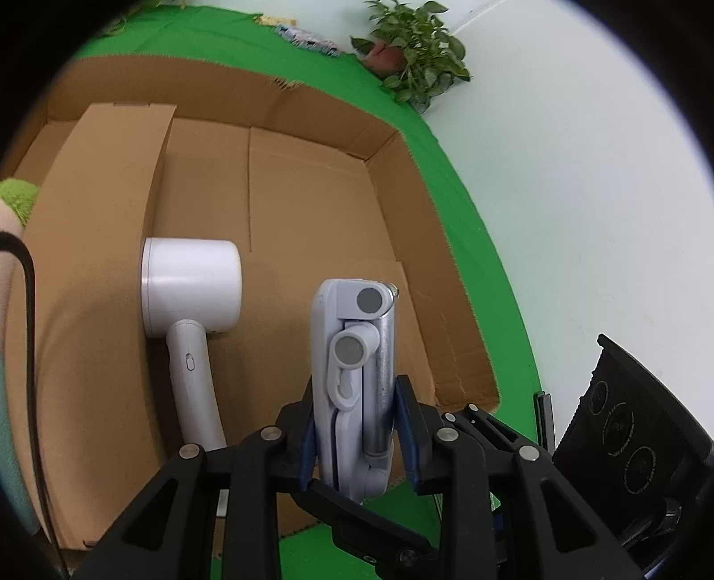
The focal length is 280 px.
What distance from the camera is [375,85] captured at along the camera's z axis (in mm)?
618

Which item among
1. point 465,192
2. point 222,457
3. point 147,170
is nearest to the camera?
point 222,457

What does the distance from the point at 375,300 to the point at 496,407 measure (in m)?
0.198

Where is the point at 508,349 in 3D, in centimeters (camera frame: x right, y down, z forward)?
(28.6, 7.4, 46.9)

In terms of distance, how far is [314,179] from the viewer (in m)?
0.279

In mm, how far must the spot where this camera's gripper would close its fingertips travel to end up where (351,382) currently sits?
41

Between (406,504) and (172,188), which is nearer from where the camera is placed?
(172,188)

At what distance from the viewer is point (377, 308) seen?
3.63 inches

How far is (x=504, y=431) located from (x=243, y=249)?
229 millimetres

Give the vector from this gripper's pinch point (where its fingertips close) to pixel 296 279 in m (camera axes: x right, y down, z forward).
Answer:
(-0.051, -0.060, 0.094)

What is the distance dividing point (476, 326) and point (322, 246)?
6.50 inches

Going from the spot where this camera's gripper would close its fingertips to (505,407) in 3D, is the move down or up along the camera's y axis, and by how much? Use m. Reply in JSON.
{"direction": "down", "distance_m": 0.127}

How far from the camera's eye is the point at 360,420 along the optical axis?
0.099 metres

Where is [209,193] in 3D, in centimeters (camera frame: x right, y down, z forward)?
(-12.9, -10.0, 19.6)

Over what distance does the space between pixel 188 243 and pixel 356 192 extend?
0.236m

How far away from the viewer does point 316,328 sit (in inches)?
3.50

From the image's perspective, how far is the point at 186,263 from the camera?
12.0cm

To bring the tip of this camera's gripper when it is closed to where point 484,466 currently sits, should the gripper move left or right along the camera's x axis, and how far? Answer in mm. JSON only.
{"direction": "right", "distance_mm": 35}

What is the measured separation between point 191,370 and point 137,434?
50 mm

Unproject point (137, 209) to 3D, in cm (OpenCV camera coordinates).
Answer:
(-11.3, -5.2, 9.9)

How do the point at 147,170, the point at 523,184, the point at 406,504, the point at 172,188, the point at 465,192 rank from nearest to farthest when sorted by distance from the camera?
the point at 147,170, the point at 172,188, the point at 406,504, the point at 523,184, the point at 465,192

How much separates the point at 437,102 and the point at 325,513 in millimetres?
1043

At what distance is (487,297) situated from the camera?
48.3 cm

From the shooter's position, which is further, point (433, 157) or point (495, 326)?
point (433, 157)

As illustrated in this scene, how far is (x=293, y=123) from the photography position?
0.259 m

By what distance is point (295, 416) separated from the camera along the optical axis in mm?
92

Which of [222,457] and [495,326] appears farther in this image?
[495,326]
